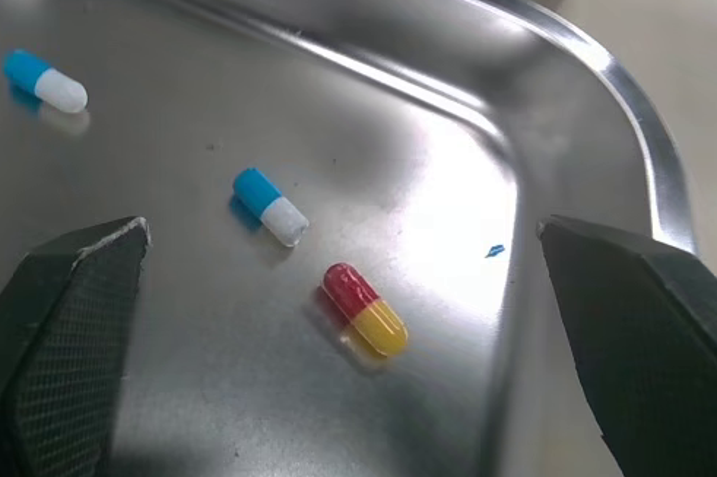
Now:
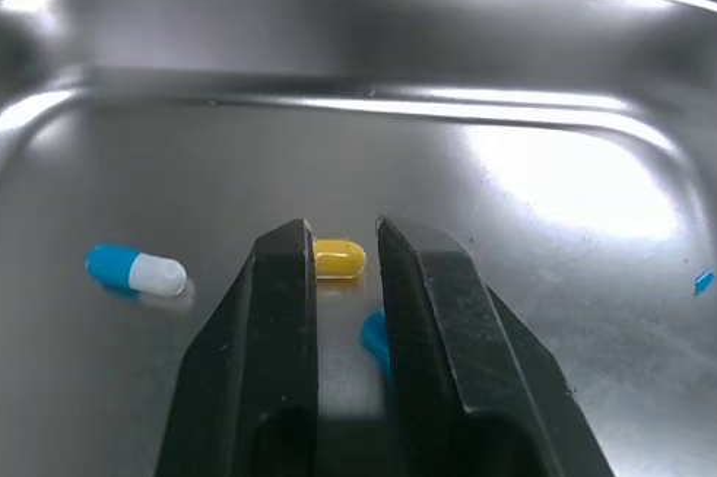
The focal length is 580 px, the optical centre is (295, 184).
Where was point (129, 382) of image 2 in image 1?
[4, 161]
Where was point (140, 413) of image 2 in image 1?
[5, 186]
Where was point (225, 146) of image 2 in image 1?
[162, 27]
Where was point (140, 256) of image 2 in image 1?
[51, 70]
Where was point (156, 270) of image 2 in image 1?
[63, 85]
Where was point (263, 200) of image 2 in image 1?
[177, 75]
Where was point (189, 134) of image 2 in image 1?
[134, 7]
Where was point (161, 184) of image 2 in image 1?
[95, 33]
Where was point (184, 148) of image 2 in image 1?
[126, 15]
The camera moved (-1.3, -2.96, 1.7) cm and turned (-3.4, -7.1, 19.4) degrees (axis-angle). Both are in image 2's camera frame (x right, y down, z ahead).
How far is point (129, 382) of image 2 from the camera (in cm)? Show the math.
Same point in image 1: (4, 161)
Lens distortion: small
With the camera's turn undone = (4, 161) rotated by (3.4, 7.1, -19.4) degrees = (91, 210)
Shift in y = 210 − 382 = -172 px
Pixels from centre = 210 − 184 = 26 px
Depth = (focal length × move down − pixels from centre × move ahead) ÷ shift = (580 × (-2.96) − 26 × 1.7) ÷ (-172) = (-1716.8 − 44.2) ÷ (-172) = -1761 ÷ (-172) = 10.2 cm
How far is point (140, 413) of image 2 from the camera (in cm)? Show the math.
Same point in image 1: (5, 186)
Lens distortion: small
With the camera's turn undone = (5, 186) rotated by (3.4, 7.1, -19.4) degrees = (100, 232)
Shift in y = 232 − 413 = -181 px
Pixels from centre = 232 − 184 = 48 px
Depth = (focal length × move down − pixels from centre × move ahead) ÷ shift = (580 × (-2.96) − 48 × 1.7) ÷ (-181) = (-1716.8 − 81.6) ÷ (-181) = -1798.4 ÷ (-181) = 9.9 cm
